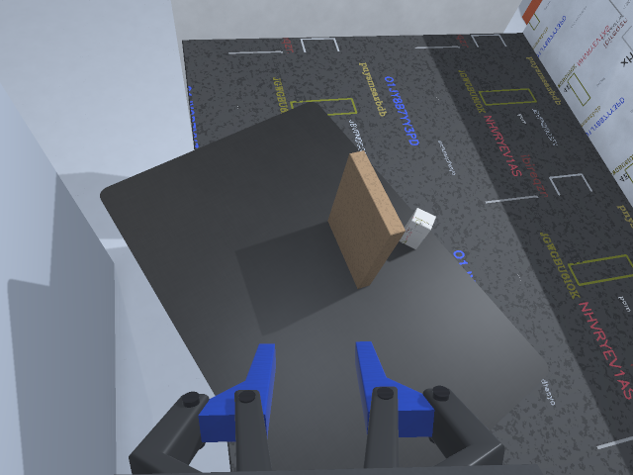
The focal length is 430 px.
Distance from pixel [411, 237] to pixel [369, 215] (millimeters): 140
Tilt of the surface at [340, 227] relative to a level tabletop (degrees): 90
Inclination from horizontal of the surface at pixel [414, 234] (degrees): 90
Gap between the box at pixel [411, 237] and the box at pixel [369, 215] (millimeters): 68
